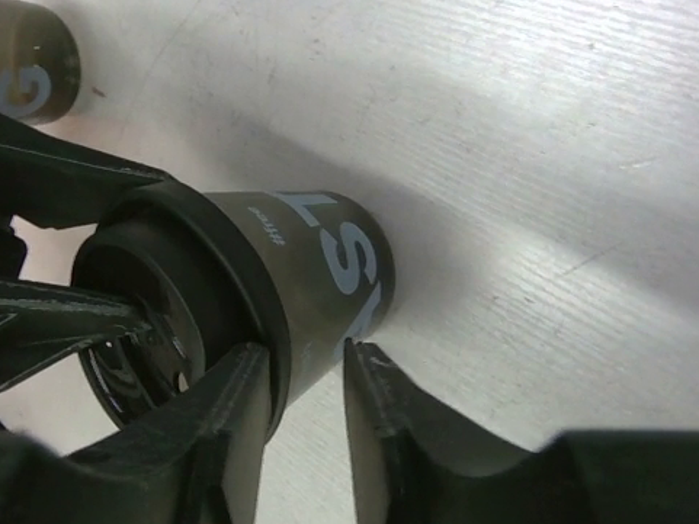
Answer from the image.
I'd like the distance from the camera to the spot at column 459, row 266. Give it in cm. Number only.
21.7
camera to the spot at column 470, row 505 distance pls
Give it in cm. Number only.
4.6
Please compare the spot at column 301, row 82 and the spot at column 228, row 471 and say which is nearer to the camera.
spot at column 228, row 471
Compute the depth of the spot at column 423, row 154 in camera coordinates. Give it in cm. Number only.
21.4
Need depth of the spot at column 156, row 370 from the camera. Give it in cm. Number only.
17.0
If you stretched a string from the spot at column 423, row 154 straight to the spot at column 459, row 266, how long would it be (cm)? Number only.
4.4
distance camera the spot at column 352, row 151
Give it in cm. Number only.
22.9
